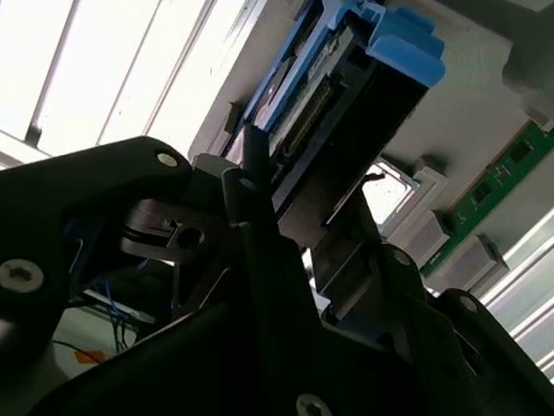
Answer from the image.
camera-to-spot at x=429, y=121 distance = 26.9 centimeters
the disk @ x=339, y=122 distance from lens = 11.9 centimeters
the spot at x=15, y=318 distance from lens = 6.2 centimeters
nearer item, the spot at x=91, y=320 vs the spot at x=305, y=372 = The spot at x=305, y=372
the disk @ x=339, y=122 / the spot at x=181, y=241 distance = 4.7 centimeters
